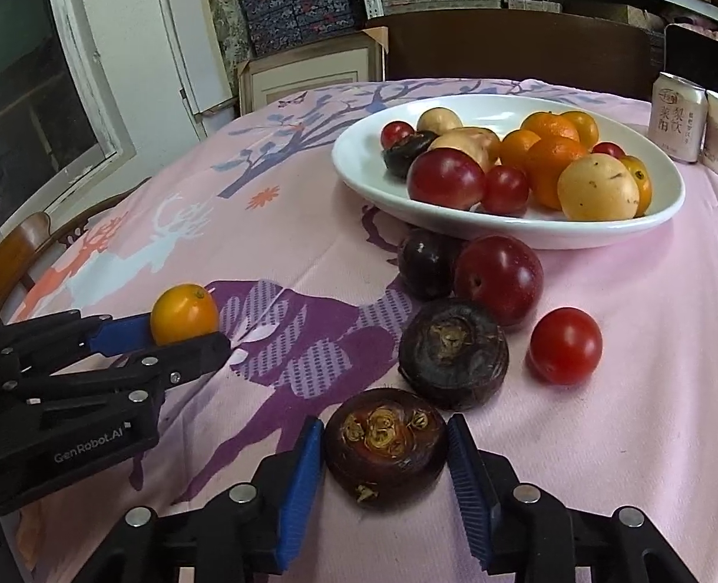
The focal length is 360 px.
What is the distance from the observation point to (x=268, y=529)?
0.063 m

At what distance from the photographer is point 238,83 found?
1.282 m

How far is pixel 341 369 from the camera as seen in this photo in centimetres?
15.3

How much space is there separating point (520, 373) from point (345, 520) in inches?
3.45

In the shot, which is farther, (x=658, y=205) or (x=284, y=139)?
(x=284, y=139)

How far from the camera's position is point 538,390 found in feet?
0.409

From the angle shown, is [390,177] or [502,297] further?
[390,177]

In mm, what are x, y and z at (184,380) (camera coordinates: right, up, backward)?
(-76, -36, -140)

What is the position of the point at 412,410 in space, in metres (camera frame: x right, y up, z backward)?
(0.017, -0.038, -0.111)

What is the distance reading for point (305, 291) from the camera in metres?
0.195

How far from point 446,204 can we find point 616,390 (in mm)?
116

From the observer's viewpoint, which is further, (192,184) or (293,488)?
(192,184)

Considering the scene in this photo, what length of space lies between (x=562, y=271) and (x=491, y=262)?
62mm

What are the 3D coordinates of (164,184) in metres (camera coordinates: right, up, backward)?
(-0.241, 0.138, -0.390)

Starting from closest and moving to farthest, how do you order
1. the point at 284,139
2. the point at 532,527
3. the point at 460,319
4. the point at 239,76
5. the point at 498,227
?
1. the point at 532,527
2. the point at 460,319
3. the point at 498,227
4. the point at 284,139
5. the point at 239,76

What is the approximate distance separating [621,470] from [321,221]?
0.727 feet

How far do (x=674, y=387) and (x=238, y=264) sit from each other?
0.251 m

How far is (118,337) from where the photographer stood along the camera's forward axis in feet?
0.527

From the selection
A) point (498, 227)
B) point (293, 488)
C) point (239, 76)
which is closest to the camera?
point (293, 488)

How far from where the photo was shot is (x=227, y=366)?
169 mm

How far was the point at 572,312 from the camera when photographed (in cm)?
12.0

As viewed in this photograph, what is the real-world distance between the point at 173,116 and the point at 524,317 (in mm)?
1472

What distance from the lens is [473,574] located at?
0.269 ft
